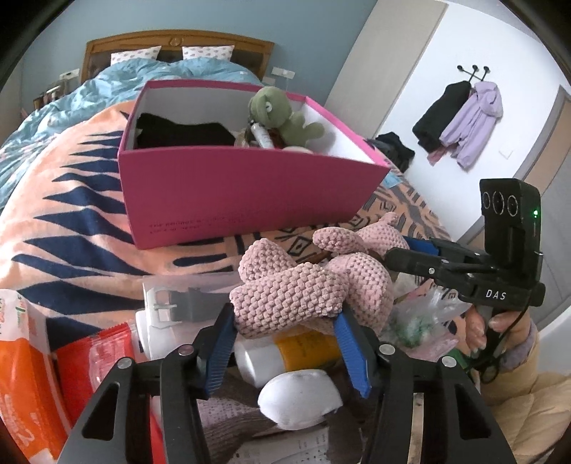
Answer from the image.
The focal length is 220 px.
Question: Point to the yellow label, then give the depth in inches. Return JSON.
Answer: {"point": [286, 353], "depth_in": 6.0}

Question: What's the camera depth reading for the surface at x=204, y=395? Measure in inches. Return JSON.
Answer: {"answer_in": 2.4}

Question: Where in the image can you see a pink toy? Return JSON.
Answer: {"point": [303, 286]}

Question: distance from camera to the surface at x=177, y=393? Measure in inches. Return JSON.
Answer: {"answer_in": 2.1}

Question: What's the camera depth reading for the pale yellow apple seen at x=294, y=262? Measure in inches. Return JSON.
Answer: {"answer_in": null}

